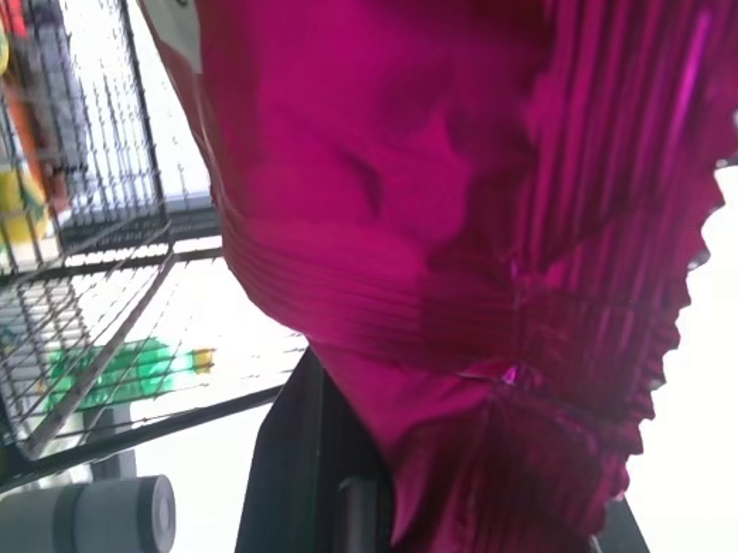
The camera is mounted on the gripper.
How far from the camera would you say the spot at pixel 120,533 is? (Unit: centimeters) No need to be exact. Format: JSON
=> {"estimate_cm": 41}
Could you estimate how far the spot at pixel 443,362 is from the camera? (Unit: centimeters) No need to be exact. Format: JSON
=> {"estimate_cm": 6}
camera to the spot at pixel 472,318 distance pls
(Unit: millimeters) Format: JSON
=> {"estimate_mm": 63}
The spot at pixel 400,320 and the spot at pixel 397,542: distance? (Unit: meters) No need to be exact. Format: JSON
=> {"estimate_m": 0.03}
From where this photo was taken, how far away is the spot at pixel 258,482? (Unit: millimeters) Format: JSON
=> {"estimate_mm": 62}
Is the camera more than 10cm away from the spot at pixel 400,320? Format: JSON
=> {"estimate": false}
